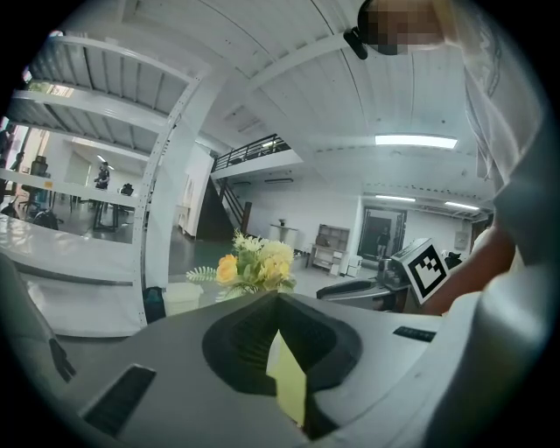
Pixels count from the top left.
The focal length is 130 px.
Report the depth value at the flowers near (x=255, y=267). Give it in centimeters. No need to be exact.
22cm
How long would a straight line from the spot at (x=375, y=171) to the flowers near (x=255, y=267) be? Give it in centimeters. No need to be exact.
394cm
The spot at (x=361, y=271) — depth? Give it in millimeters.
3869mm
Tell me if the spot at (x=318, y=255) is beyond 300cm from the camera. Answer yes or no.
yes
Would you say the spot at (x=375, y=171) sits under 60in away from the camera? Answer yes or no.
no
